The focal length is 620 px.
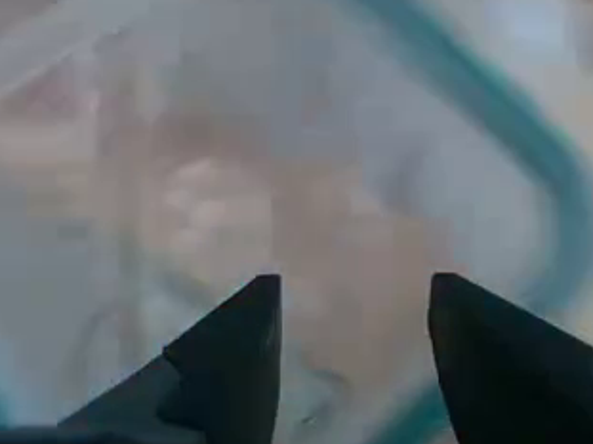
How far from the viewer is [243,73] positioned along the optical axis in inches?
7.93

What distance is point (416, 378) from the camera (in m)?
0.173

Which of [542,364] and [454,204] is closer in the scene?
[542,364]

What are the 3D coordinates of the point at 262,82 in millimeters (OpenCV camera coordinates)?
(-11, -46, 201)

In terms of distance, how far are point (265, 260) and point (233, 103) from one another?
0.174 feet

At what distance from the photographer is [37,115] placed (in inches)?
7.47

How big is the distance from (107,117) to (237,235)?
56mm

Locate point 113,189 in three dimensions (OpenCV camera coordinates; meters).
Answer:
(-0.054, -0.010, 0.183)

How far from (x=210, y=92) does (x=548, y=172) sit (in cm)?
11.3

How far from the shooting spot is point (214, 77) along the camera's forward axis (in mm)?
200

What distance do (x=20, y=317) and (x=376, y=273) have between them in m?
0.100

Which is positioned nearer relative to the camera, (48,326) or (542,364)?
(542,364)

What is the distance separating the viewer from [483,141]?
0.201m

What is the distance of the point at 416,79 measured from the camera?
207mm

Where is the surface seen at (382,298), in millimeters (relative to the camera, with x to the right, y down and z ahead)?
(25, 22, 179)

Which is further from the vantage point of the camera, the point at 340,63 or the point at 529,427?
the point at 340,63

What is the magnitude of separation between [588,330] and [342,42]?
120mm

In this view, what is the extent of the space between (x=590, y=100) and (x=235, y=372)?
0.188 meters

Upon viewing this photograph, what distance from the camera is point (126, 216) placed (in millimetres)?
181

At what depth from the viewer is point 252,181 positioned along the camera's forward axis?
7.42 inches

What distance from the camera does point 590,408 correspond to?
6.1cm
